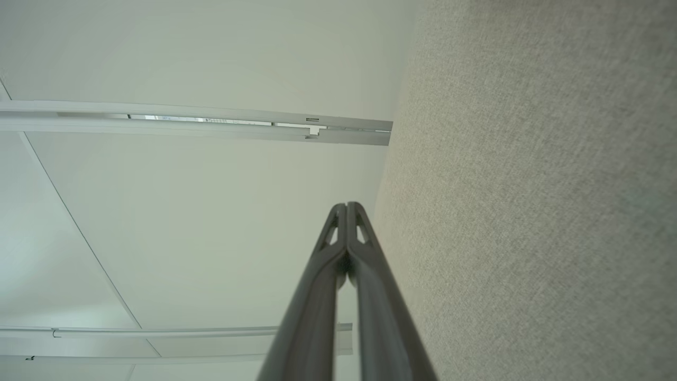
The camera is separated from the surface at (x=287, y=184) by 79.4 cm.
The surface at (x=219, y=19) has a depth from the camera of 56.1 cm.
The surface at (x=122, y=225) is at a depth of 77.5 cm.
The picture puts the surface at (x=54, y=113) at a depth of 62.3 cm.
